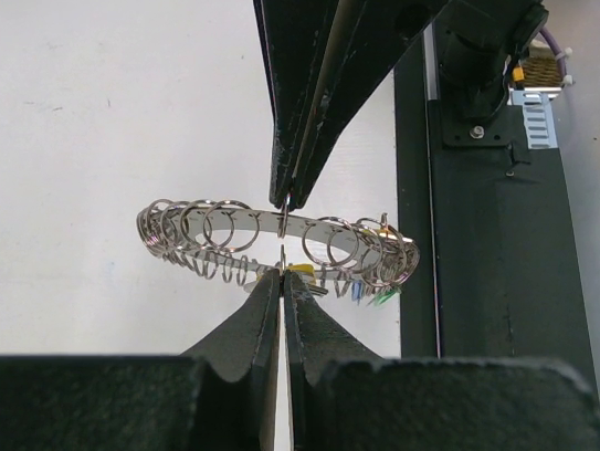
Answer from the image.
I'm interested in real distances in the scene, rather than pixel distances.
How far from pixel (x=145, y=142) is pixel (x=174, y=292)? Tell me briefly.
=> About 186 mm.
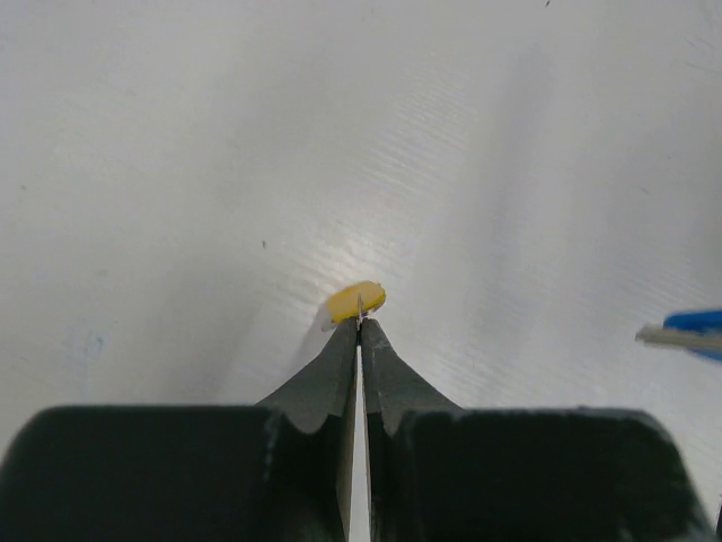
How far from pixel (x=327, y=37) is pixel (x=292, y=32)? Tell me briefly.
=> About 18 mm.
